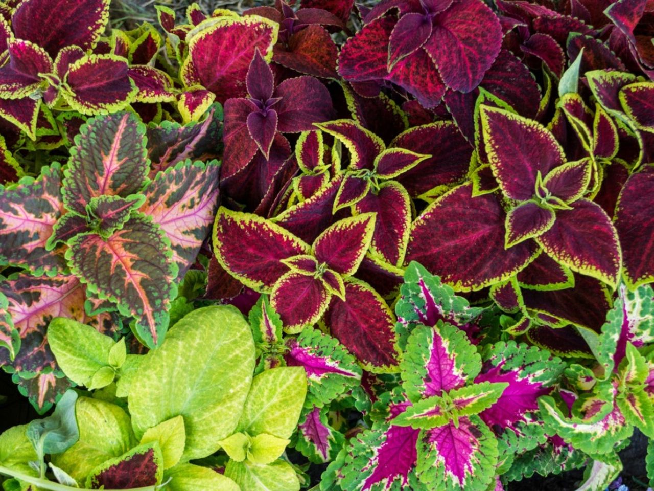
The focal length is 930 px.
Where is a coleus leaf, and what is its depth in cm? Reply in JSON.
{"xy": [130, 273], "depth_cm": 57.6}
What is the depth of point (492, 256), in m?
0.592
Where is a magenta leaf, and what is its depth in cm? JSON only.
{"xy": [466, 240], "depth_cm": 59.4}
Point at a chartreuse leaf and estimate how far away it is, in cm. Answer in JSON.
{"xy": [209, 371], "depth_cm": 64.6}
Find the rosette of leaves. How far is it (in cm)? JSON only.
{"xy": [311, 280], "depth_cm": 61.6}
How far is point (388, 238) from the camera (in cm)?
60.1
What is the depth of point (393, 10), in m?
0.614
